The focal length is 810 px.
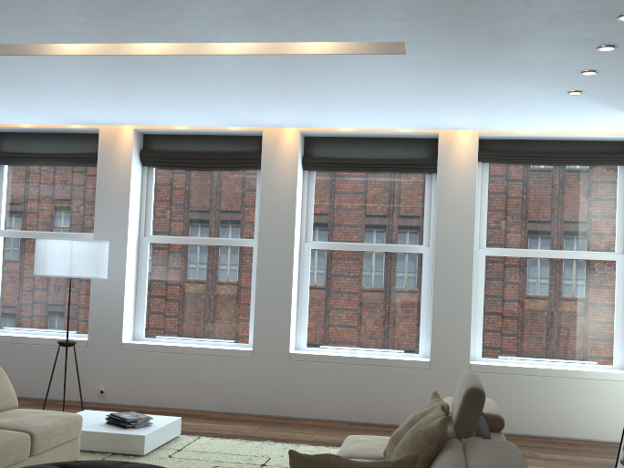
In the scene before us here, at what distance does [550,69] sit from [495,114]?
154 centimetres

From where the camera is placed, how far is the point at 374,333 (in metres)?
8.61

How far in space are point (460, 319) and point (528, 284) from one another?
33.9 inches

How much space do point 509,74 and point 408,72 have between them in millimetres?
732

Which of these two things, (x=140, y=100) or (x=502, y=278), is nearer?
(x=140, y=100)

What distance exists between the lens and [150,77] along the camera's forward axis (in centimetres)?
647

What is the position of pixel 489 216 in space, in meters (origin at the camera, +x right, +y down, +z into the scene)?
(1.86, -0.18, 8.54)

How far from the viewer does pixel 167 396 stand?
857cm

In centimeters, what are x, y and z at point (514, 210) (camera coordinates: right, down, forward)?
(211, -25, 850)

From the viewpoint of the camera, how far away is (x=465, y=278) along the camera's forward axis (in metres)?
8.17

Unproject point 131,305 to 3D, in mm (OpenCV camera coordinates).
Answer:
(-1999, 790, 8933)

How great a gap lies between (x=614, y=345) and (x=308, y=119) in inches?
151

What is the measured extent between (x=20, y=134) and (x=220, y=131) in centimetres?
245

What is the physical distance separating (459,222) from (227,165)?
258 centimetres

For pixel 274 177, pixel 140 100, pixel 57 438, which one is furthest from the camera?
pixel 274 177

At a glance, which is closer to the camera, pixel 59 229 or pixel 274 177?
pixel 274 177

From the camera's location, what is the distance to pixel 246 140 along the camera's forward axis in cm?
891

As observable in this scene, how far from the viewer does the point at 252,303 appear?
29.0 feet

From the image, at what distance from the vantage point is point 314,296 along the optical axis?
8.73 meters

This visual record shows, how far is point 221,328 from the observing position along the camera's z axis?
8.87 m

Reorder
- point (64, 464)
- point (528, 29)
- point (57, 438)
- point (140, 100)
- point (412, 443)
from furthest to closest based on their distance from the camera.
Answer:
point (140, 100) > point (57, 438) > point (528, 29) > point (64, 464) > point (412, 443)

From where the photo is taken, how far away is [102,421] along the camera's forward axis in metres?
6.65

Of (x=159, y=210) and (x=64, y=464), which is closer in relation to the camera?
(x=64, y=464)
